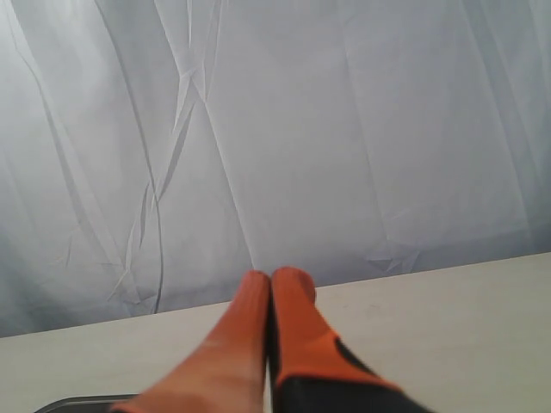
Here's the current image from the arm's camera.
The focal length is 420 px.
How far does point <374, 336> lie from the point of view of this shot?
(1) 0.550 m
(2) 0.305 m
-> 1
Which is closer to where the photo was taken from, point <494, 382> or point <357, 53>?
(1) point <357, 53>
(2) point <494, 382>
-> 2
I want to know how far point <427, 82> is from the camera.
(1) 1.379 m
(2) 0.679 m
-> 2
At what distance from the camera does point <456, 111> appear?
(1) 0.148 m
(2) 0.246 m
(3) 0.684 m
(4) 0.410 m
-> 3
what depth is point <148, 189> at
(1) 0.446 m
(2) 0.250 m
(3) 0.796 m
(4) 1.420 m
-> 3
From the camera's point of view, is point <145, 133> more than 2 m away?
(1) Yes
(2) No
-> 2
